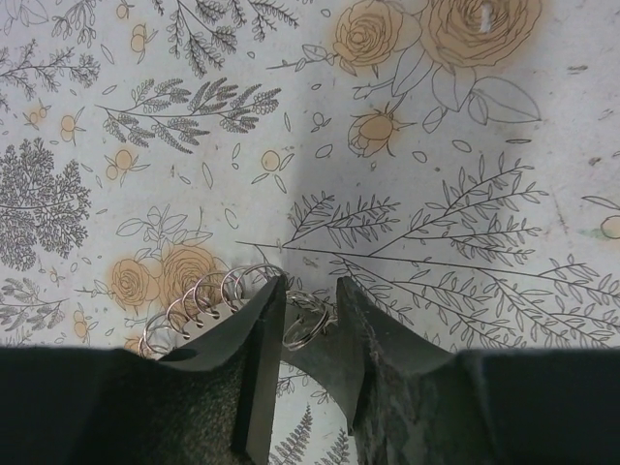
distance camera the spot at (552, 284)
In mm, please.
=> 133 millimetres
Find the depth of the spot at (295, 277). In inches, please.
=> 6.7 inches
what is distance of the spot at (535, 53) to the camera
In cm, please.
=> 13.0 centimetres
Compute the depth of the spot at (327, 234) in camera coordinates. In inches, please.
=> 6.4 inches
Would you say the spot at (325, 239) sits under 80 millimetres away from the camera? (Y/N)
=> N
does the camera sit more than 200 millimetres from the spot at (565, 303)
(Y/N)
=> N
